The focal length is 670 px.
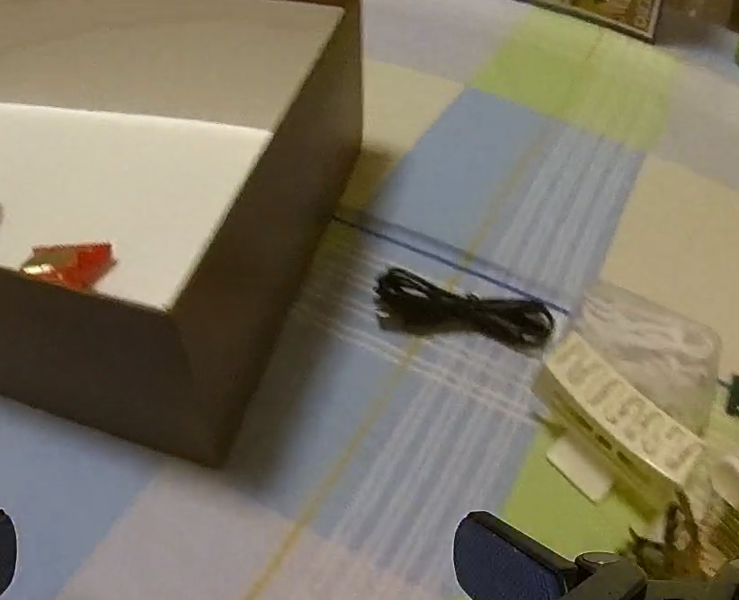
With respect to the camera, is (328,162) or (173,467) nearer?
(173,467)

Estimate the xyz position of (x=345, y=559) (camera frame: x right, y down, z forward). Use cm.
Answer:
(-0.8, 11.1, 27.3)

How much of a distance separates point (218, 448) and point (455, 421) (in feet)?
0.38

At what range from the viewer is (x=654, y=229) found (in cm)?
41.2

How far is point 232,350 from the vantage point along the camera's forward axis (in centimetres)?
27.6

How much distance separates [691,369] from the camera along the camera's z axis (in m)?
0.32

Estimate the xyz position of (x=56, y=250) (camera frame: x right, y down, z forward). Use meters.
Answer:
(-0.175, -0.031, 0.349)

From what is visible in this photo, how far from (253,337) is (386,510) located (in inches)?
3.88

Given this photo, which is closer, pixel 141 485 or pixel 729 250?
pixel 141 485

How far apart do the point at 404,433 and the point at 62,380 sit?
160 millimetres

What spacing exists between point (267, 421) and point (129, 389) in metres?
0.08

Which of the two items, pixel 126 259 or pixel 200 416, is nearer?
pixel 200 416

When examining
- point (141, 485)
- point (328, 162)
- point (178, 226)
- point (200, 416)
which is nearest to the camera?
point (200, 416)

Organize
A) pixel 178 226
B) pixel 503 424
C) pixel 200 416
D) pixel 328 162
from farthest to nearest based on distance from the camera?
pixel 178 226
pixel 328 162
pixel 503 424
pixel 200 416

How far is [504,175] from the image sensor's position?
1.429 feet

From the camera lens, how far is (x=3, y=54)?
1.460ft

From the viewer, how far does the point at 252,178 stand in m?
0.25

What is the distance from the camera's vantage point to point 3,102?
48.8 centimetres

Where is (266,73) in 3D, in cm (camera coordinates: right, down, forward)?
(-6.2, -14.9, 41.8)

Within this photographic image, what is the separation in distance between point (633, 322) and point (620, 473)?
0.09m

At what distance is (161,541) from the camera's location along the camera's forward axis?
10.73 inches

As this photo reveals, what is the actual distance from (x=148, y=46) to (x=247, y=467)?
0.29 m

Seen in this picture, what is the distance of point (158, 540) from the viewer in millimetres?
272
